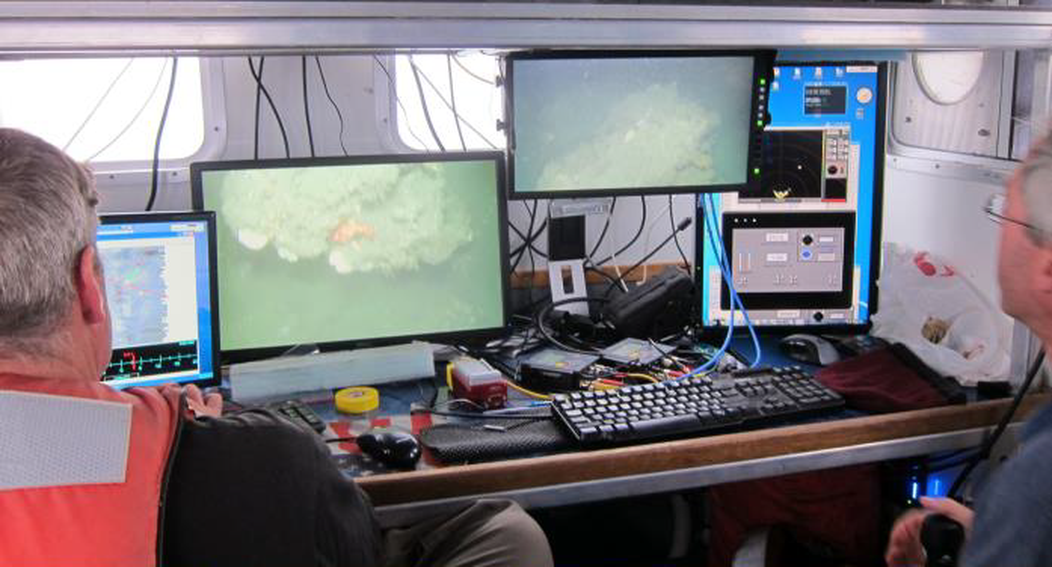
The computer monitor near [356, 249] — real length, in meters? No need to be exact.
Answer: 0.5 m
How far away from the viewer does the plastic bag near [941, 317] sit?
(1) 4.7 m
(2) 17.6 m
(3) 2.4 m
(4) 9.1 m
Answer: 3
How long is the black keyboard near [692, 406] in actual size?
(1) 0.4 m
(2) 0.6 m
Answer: 1
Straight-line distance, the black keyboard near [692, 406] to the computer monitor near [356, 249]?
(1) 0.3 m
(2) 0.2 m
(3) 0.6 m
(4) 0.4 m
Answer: 3
